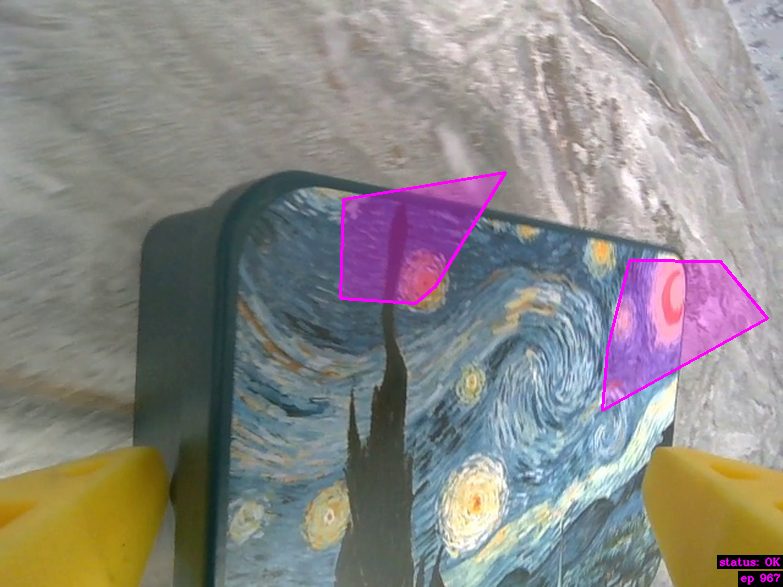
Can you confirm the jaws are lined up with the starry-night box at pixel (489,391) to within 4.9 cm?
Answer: Yep
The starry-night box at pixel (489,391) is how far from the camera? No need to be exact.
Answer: Approximately 12 cm.
